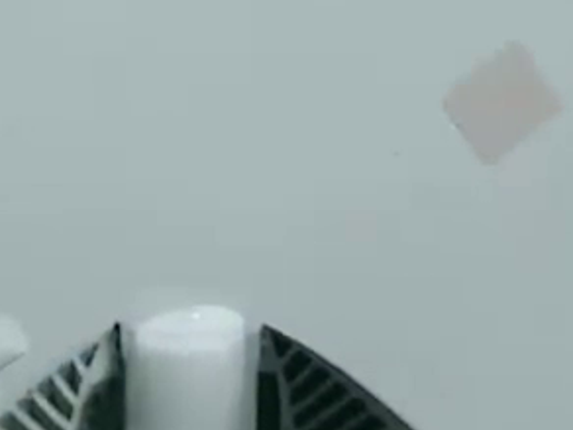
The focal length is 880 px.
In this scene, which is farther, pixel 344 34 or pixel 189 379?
pixel 344 34

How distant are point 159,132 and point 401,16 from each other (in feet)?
0.501

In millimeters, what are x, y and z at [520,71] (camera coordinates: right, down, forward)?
(138, -84, 530)

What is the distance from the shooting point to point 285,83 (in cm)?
51.0

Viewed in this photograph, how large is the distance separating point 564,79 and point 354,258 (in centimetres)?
16.4

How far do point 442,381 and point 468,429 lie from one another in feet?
0.145

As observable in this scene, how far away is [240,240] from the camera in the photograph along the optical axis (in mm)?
540

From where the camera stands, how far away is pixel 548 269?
0.581 meters

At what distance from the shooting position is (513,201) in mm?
561

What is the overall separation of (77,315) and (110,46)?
0.168 metres

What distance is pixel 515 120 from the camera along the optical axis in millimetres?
541

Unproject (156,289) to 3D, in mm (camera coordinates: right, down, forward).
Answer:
(-81, 46, 543)

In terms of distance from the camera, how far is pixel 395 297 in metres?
0.572

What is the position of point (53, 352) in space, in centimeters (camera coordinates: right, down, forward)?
(-14.5, 8.6, 54.7)

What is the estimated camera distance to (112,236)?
0.527 meters

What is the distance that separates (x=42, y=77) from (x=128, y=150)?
6.3cm

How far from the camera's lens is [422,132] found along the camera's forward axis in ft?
1.753

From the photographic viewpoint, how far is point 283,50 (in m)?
0.503

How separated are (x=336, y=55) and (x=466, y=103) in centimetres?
8.5

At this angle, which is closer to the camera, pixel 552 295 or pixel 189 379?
pixel 189 379
